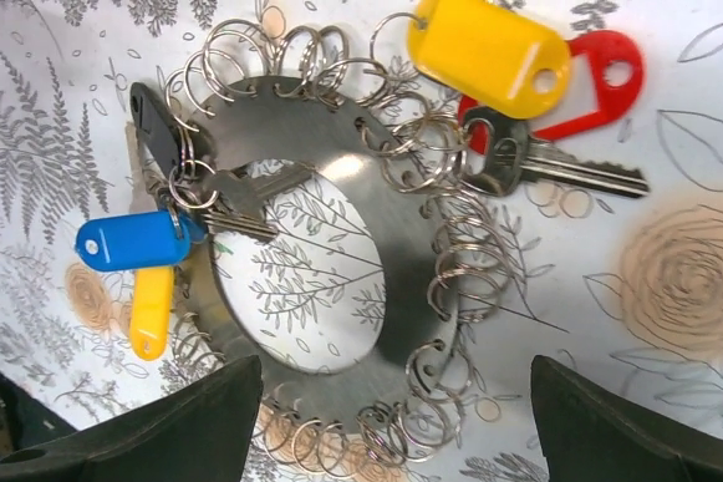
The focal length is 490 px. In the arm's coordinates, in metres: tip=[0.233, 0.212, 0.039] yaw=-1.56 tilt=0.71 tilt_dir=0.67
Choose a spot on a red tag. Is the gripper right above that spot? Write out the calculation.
Red tag: pixel (604, 46)
Where the gripper would land: (428, 338)
Error right in the image: about 0.047 m
Error up in the image: about 0.087 m
Image right, in the arm's axes = (cos(yaw), sin(yaw)) = (cos(-1.56), sin(-1.56)) = (0.011, -1.000)
Image up, in the arm's axes = (-sin(yaw), cos(yaw)) = (1.000, 0.011)
Move = error right * image right + error up * image up = 0.047 * (0.011, -1.000) + 0.087 * (1.000, 0.011) = (0.088, -0.046) m
Target = tip + move = (0.233, 0.212) + (0.088, -0.046) = (0.321, 0.166) m
Distance to move = sqrt(0.088^2 + (-0.046)^2) = 0.099 m
Lined up (within 0.02 m)? 0.099 >= 0.02, so no
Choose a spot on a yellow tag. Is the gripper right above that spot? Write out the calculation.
Yellow tag: pixel (479, 49)
Where the gripper would land: (428, 338)
Error right in the image: about 0.017 m
Error up in the image: about 0.088 m
Image right, in the arm's axes = (cos(yaw), sin(yaw)) = (cos(-1.56), sin(-1.56)) = (0.011, -1.000)
Image up, in the arm's axes = (-sin(yaw), cos(yaw)) = (1.000, 0.011)
Move = error right * image right + error up * image up = 0.017 * (0.011, -1.000) + 0.088 * (1.000, 0.011) = (0.088, -0.016) m
Target = tip + move = (0.233, 0.212) + (0.088, -0.016) = (0.321, 0.196) m
Distance to move = sqrt(0.088^2 + (-0.016)^2) = 0.089 m
Lined up (within 0.02 m)? 0.089 >= 0.02, so no
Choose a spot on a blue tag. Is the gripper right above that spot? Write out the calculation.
Blue tag: pixel (131, 242)
Where the gripper would land: (428, 338)
Error right in the image: about -0.123 m
Error up in the image: about 0.026 m
Image right, in the arm's axes = (cos(yaw), sin(yaw)) = (cos(-1.56), sin(-1.56)) = (0.011, -1.000)
Image up, in the arm's axes = (-sin(yaw), cos(yaw)) = (1.000, 0.011)
Move = error right * image right + error up * image up = -0.123 * (0.011, -1.000) + 0.026 * (1.000, 0.011) = (0.025, 0.123) m
Target = tip + move = (0.233, 0.212) + (0.025, 0.123) = (0.258, 0.335) m
Distance to move = sqrt(0.025^2 + 0.123^2) = 0.126 m
Lined up (within 0.02 m)? 0.126 >= 0.02, so no
